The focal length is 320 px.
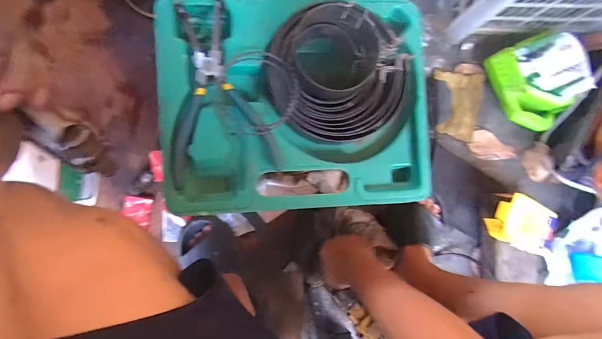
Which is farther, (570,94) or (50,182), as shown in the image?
(570,94)

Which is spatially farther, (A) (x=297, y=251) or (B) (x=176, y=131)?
(A) (x=297, y=251)

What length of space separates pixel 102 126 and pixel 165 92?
17.06 inches

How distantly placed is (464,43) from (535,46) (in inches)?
4.83

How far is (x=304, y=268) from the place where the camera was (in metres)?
0.65

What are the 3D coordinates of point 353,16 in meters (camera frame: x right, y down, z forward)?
(0.049, -0.145, 0.303)

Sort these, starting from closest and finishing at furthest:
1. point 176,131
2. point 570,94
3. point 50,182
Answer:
point 176,131, point 50,182, point 570,94

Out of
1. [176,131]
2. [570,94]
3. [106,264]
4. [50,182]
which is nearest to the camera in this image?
[106,264]

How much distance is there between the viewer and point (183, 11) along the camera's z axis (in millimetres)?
302

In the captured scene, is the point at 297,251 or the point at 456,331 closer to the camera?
the point at 456,331

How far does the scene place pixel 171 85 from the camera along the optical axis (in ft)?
0.98

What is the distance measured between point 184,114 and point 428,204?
0.53m

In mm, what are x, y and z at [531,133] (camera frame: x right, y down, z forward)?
(468, -72, 659)

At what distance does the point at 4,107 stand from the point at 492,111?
0.76m

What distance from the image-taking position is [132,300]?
10.26 inches

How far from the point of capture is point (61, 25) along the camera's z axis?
2.110 feet

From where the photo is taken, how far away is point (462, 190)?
0.68 metres

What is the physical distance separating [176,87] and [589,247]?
867mm

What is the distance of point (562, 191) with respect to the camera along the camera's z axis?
0.64 meters

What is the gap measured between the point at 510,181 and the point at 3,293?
0.82 metres

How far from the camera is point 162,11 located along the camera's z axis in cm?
29.5

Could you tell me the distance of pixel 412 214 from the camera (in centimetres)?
66.1

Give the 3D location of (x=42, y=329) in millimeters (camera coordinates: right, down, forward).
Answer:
(-173, 107, 202)
